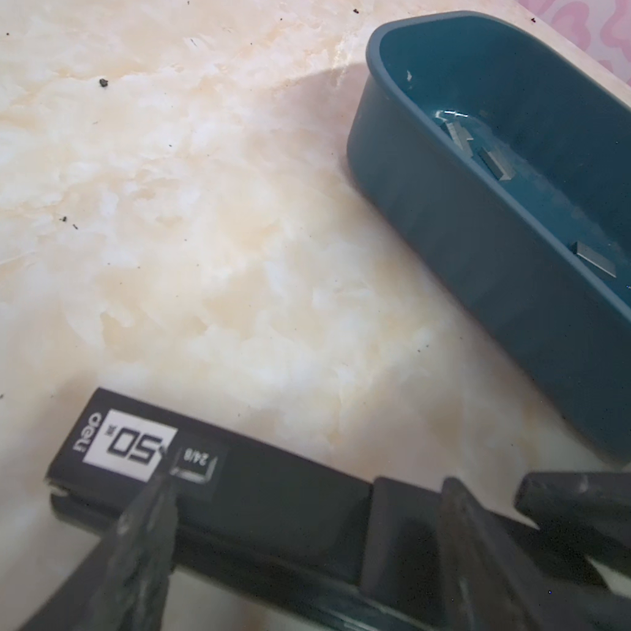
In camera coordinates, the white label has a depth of 0.107m.
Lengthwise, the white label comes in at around 0.019m.
